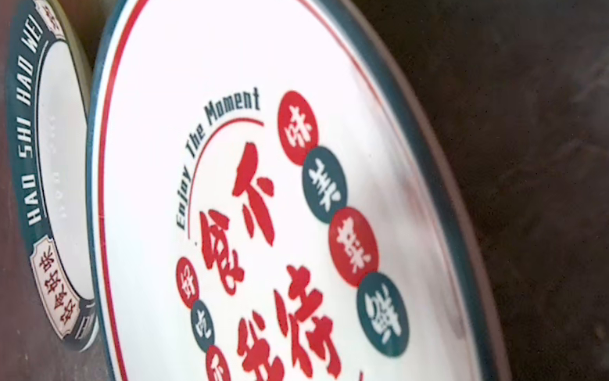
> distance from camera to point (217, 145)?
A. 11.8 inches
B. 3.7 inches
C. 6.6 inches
C.
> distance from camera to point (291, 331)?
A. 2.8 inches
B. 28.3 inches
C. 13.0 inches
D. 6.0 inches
D.
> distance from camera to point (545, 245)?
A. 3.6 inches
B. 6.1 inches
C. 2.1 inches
A.
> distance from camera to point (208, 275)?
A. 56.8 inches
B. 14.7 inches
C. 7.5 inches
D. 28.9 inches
C.
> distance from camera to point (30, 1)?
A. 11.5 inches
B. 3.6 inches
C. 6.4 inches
A.
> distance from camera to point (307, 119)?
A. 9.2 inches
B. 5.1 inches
B.
